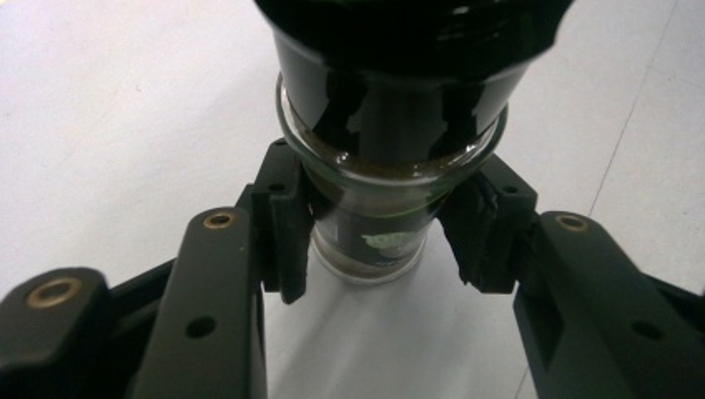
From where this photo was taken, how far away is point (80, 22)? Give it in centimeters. 18.4 cm.
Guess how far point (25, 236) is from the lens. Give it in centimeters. 13.4 cm.
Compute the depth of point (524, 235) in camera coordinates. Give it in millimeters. 61 mm.
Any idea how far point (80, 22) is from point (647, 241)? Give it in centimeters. 27.8 cm.
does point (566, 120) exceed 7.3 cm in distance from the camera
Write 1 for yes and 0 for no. 1
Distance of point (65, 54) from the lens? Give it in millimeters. 174 mm.
